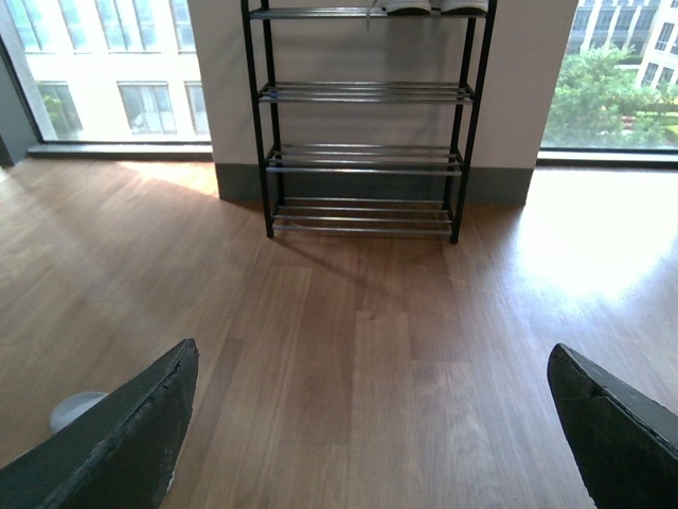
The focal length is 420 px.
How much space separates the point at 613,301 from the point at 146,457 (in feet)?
3.414

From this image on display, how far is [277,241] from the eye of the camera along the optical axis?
1127 mm

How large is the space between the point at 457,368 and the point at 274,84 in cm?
85.1

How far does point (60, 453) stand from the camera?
0.207 ft

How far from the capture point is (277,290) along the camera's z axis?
3.117 ft

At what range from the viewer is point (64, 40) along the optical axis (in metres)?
1.481

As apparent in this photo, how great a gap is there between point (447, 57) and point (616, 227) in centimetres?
66.9

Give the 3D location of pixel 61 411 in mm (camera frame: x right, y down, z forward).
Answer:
(-445, 245, 670)

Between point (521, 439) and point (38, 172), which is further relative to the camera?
point (38, 172)

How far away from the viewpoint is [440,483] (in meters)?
0.583

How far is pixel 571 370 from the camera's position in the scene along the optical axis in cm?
9.0

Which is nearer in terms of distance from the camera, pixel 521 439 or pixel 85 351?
pixel 521 439

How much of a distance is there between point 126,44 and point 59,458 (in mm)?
1757

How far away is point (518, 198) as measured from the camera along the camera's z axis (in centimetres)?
127.8

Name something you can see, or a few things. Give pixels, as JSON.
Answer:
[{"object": "pale office block", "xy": [160, 106]}, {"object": "white wall", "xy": [514, 86]}]

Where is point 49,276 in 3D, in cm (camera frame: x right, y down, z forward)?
(-69.7, 4.0, 100.4)

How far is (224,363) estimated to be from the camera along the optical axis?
77.0 centimetres

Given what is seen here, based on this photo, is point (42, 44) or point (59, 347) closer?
point (59, 347)
